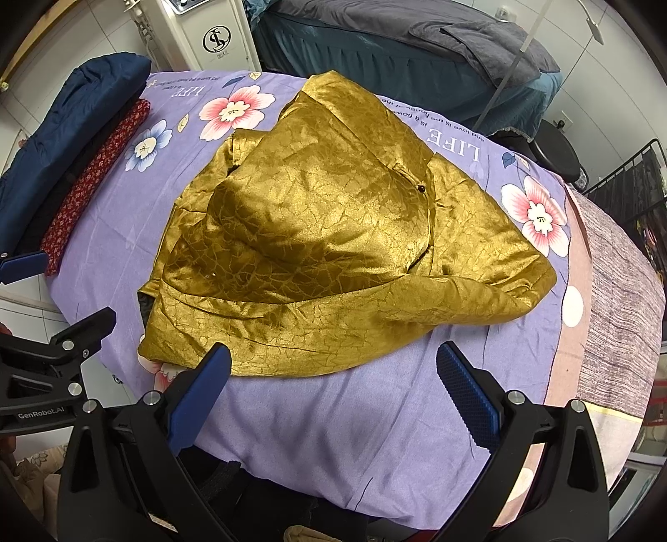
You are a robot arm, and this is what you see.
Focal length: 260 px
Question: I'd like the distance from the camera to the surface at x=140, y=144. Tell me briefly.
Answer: From where the picture was taken, the surface at x=140, y=144 is about 38.6 centimetres away.

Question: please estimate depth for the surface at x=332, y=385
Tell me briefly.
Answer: The range from the camera to the surface at x=332, y=385 is 26.9 centimetres.

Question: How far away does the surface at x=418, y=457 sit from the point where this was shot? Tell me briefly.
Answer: The distance from the camera to the surface at x=418, y=457 is 23.7 centimetres.

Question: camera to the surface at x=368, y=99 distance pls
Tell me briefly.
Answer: Measured from the camera, the surface at x=368, y=99 is 30.0 centimetres away.

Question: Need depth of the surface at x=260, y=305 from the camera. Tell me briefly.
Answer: The camera is separated from the surface at x=260, y=305 by 25.6 centimetres.

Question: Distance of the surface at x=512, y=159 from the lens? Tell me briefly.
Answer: The surface at x=512, y=159 appears at a camera distance of 34.2 centimetres.

